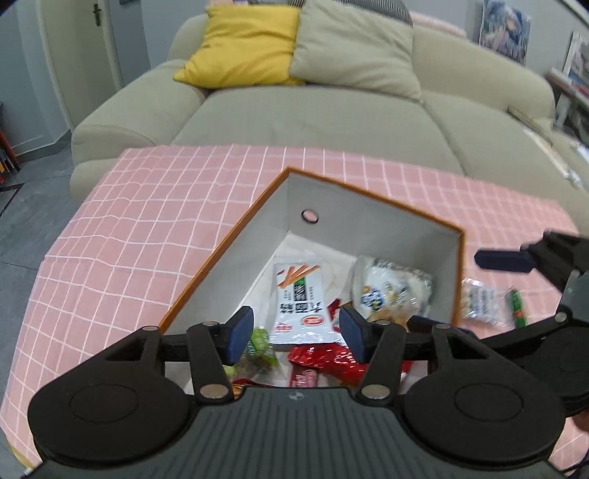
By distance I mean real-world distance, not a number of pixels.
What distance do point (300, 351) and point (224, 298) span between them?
9.4 centimetres

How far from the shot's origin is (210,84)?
740 mm

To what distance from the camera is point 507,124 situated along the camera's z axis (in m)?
0.753

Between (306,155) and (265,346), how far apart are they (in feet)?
1.249

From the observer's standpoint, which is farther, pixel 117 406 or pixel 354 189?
pixel 354 189

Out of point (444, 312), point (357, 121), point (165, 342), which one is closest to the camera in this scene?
point (165, 342)

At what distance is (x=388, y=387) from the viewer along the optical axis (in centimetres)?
6.1

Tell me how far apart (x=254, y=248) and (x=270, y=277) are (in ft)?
0.200

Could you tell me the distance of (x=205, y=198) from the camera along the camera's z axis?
431 millimetres

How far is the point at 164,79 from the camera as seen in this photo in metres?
0.699

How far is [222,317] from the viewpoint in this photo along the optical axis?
11.17 inches

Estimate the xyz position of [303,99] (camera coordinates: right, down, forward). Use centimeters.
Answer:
(1.9, -40.1, 67.7)

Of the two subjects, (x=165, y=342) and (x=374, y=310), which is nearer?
(x=165, y=342)

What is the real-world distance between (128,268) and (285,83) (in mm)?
697

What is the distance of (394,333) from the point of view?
9.3 cm

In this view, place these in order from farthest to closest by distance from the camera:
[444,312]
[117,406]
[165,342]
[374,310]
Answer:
[374,310], [444,312], [165,342], [117,406]

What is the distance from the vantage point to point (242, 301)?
32.1cm

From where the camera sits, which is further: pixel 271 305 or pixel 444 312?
pixel 271 305

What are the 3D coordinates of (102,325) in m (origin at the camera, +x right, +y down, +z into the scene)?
(-0.254, 0.104, 0.283)

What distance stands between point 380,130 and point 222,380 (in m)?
0.650

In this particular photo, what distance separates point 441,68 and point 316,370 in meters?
1.203

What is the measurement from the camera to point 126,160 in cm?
51.3

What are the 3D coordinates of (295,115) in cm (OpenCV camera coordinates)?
(-0.3, -32.1, 62.0)
